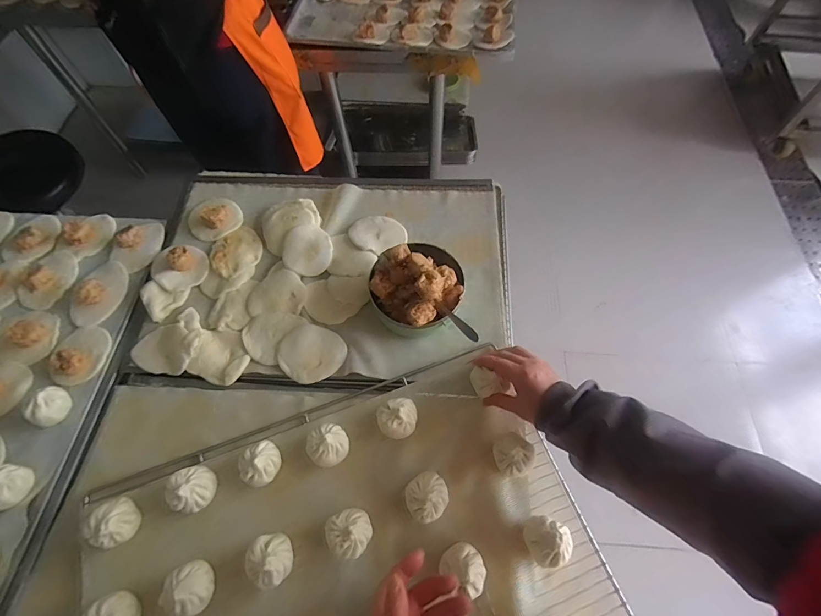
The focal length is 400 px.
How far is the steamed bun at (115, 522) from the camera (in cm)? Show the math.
Edge pixels: (83, 538), (140, 510)
Physical size ≈ 7.8 cm
Size in pixels = √((140 − 83)² + (538 − 510)²) = 64 px
Distance = focal length × physical size / size in pixels = 400 × 7.8 / 64 = 48.8 cm
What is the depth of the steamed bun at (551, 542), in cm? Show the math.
Edge pixels: (547, 515), (547, 569)
Physical size ≈ 6.4 cm
Size in pixels = 569 − 515 = 54 px
Distance = focal length × physical size / size in pixels = 400 × 6.4 / 54 = 47.4 cm
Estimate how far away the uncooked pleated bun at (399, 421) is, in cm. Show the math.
Edge pixels: (397, 397), (397, 440)
Physical size ≈ 5.7 cm
Size in pixels = 440 − 397 = 43 px
Distance = focal length × physical size / size in pixels = 400 × 5.7 / 43 = 53.0 cm
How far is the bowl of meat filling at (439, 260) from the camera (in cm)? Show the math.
Edge pixels: (369, 280), (464, 280)
Physical size ≈ 14.4 cm
Size in pixels = 464 − 369 = 95 px
Distance = focal length × physical size / size in pixels = 400 × 14.4 / 95 = 60.6 cm
